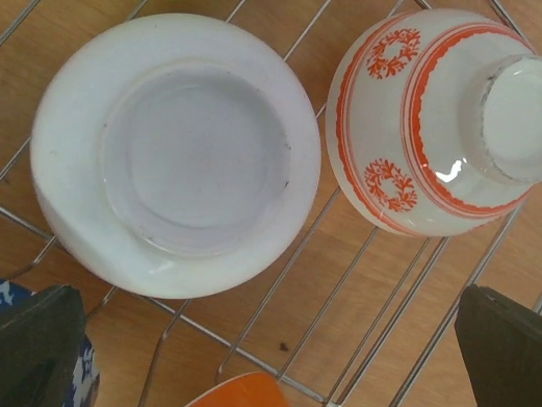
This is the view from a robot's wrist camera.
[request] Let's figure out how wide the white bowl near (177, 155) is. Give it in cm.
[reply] 9.4
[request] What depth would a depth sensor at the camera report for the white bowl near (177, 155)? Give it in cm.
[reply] 12.2
